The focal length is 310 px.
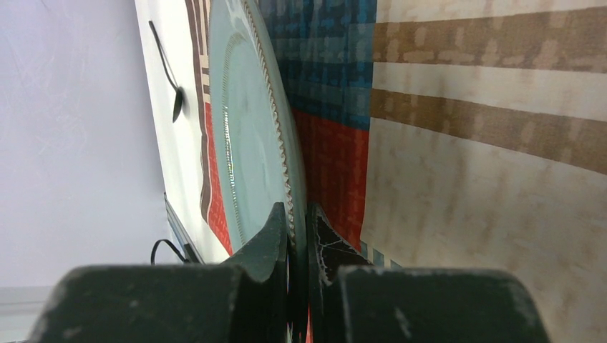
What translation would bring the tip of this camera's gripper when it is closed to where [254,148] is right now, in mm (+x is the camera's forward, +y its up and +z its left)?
(75, 34, 33)

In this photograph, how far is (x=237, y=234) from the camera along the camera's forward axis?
27.6 cm

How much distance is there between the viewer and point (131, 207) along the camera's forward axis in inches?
29.19

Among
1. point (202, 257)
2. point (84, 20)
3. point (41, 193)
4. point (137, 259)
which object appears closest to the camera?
point (202, 257)

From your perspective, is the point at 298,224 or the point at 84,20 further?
the point at 84,20

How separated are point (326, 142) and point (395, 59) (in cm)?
5.8

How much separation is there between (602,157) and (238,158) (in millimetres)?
217

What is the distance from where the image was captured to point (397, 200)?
5.13 inches

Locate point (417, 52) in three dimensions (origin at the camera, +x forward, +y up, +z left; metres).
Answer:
(0.108, 0.042, -0.041)

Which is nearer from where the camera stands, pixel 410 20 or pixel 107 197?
pixel 410 20

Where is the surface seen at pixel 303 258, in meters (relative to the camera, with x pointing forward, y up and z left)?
(0.081, -0.022, 0.000)

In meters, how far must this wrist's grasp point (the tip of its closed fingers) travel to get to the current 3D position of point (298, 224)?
0.05

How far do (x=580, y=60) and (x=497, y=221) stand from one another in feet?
0.16

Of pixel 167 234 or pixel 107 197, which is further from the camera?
pixel 167 234

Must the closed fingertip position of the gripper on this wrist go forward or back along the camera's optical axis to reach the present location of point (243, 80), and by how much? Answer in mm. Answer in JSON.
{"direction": "forward", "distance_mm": 60}

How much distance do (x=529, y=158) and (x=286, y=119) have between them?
7.3cm

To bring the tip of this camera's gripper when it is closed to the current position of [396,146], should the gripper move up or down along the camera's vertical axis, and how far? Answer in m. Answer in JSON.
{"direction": "up", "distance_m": 0.028}

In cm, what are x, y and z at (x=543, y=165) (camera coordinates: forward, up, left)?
(8.3, 0.2, -6.6)

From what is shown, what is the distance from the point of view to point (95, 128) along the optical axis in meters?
0.64

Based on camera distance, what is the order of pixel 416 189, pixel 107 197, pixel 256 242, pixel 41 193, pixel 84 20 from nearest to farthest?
pixel 256 242, pixel 416 189, pixel 84 20, pixel 41 193, pixel 107 197

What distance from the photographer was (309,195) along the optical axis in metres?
0.18

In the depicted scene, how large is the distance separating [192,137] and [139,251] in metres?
0.53

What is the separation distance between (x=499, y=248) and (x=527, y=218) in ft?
0.05

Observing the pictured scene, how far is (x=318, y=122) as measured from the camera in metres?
0.16

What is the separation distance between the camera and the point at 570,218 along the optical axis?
8.0cm

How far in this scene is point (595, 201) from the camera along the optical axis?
75mm

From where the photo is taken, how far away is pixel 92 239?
0.72 meters
